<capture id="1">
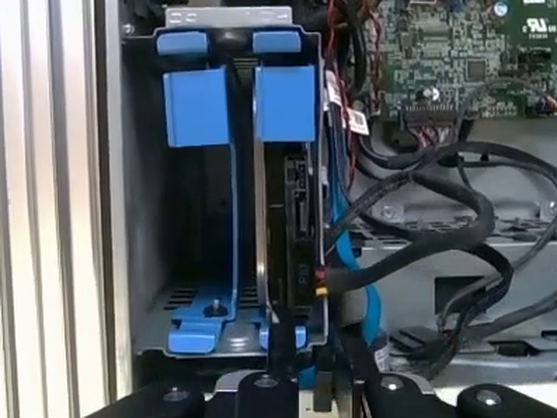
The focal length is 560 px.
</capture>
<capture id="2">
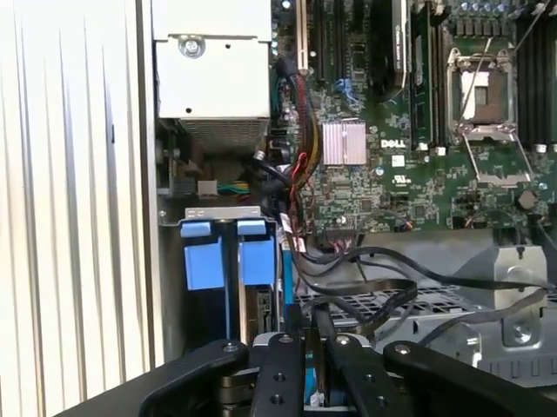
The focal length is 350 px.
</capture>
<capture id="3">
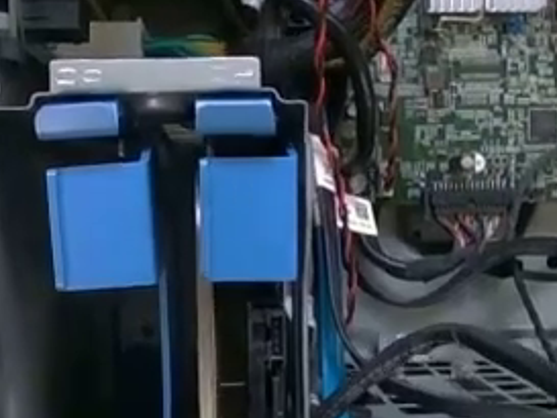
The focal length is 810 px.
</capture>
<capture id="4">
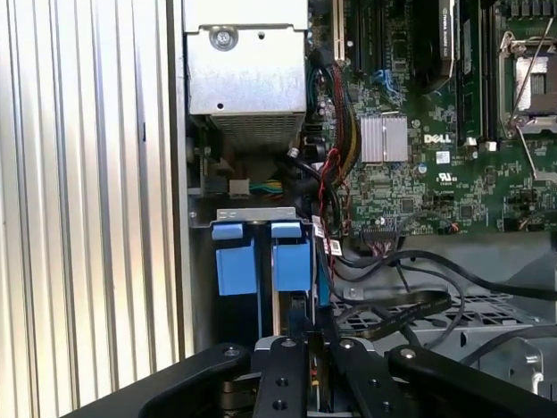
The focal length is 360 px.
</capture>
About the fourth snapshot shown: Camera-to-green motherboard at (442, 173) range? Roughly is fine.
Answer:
Approximately 34 cm.
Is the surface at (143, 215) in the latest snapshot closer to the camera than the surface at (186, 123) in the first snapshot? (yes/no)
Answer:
No.
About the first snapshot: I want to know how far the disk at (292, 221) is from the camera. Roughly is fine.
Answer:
Approximately 20 cm.
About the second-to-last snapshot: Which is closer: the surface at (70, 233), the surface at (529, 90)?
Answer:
The surface at (70, 233).
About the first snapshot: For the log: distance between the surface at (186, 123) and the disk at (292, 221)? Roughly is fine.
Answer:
Approximately 5 cm.
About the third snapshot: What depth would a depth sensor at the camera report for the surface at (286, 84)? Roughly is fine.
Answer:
Approximately 26 cm.
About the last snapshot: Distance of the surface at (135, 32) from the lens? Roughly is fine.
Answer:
Approximately 35 cm.
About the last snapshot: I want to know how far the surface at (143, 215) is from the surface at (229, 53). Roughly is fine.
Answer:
Approximately 22 cm.
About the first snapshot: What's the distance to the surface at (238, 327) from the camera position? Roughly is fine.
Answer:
Approximately 22 cm.
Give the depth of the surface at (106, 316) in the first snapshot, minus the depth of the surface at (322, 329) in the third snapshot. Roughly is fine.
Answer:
-5 cm.
